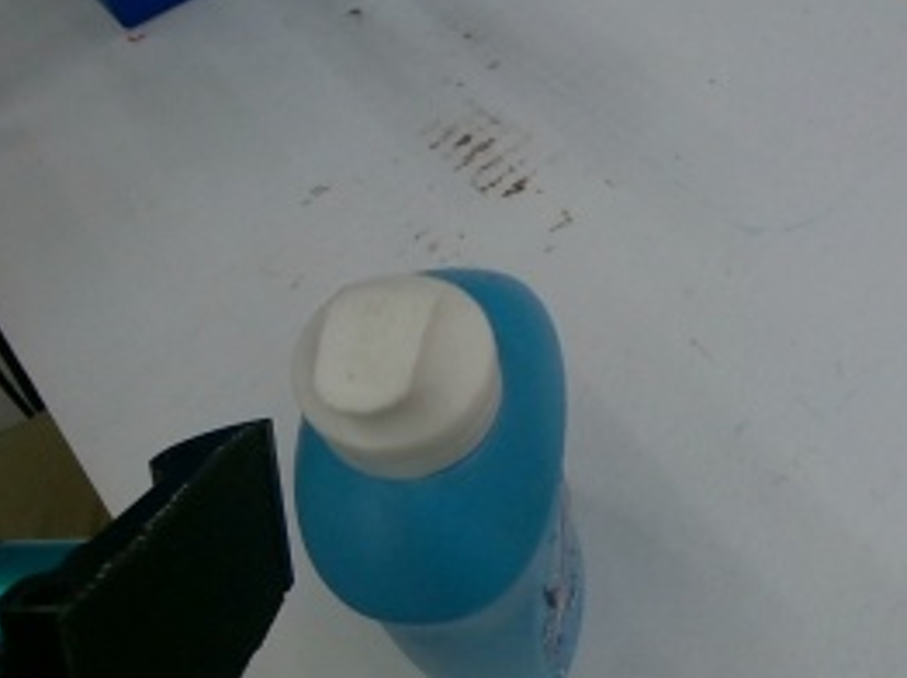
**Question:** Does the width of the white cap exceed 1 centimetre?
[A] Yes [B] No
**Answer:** A

